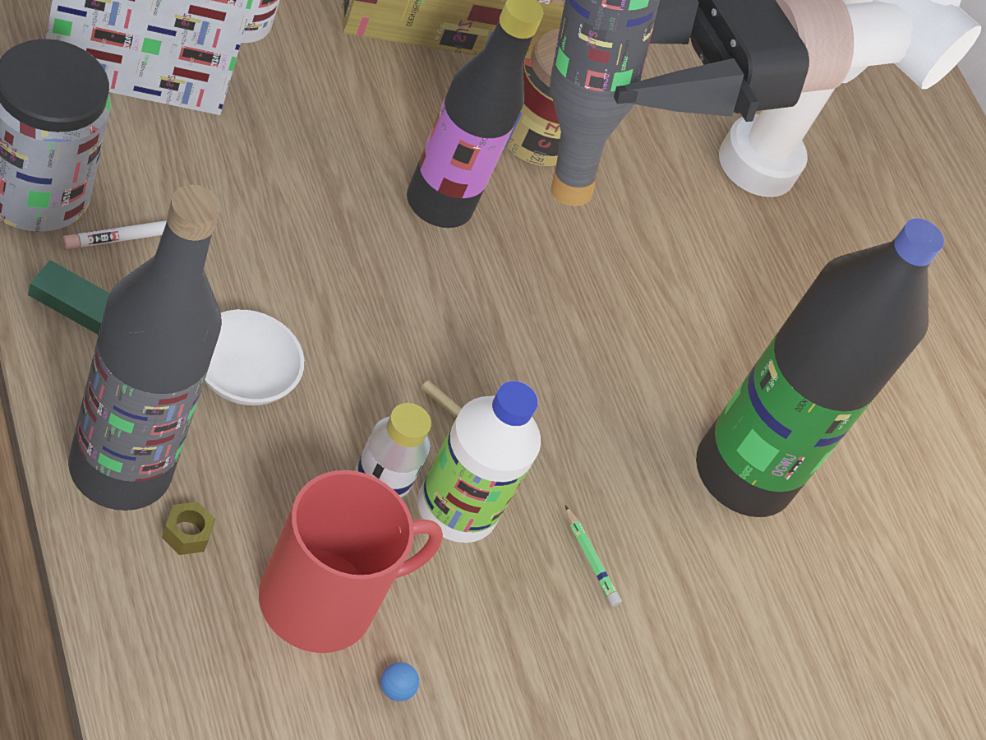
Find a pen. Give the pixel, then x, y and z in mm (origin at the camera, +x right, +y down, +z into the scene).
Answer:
(112,235), at (-297, -105, 1519)

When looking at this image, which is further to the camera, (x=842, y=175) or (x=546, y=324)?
(x=842, y=175)

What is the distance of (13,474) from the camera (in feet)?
7.744

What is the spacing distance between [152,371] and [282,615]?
20.9 centimetres

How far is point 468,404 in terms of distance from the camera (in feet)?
4.619

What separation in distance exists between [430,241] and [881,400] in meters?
0.414

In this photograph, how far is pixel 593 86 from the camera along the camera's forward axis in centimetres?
127.7

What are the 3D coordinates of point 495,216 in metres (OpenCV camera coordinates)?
(0.002, -0.131, 1.668)

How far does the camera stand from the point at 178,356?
4.103ft

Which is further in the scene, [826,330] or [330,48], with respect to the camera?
[330,48]

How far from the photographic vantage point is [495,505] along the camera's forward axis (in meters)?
1.428

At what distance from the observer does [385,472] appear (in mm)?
1421

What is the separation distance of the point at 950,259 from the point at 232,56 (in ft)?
2.279

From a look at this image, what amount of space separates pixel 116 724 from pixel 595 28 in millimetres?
557

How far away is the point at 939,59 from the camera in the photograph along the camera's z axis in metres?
1.344

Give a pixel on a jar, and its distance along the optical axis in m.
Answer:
[49,132], 1.421 m

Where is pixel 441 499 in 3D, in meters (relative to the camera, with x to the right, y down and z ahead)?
(-0.038, 0.096, 1.436)

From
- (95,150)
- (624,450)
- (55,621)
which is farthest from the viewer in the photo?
(624,450)

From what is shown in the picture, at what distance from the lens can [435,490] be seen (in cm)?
144.0
